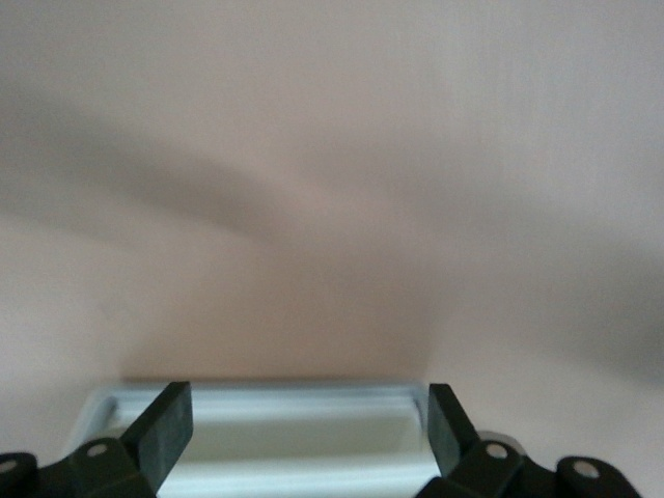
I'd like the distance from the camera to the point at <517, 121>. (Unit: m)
0.261 m

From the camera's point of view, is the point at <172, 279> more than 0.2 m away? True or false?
true

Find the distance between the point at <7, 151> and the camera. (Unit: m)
0.235 m

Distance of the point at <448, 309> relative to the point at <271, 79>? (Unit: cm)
22.3 cm

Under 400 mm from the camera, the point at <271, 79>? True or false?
true

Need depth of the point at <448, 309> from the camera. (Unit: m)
0.335 m

